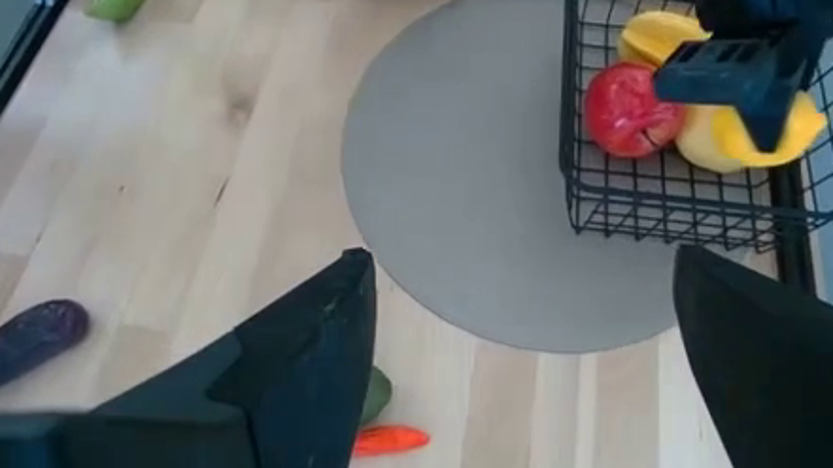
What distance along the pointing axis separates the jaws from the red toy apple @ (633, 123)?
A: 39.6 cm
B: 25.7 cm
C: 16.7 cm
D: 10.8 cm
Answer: A: 39.6 cm
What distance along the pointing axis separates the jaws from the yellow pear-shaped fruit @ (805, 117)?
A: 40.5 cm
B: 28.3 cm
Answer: B: 28.3 cm
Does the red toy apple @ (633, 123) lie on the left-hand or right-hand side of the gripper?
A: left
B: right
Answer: B: right
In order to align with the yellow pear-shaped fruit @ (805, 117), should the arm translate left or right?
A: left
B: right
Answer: B: right
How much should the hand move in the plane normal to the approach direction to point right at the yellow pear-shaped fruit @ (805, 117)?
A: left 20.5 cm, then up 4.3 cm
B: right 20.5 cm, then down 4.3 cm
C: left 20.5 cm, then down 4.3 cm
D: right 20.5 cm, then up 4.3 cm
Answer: B: right 20.5 cm, then down 4.3 cm
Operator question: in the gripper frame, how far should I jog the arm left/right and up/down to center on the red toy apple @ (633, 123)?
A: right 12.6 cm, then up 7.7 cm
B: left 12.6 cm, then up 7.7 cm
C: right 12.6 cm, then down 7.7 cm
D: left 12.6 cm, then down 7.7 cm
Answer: C: right 12.6 cm, then down 7.7 cm
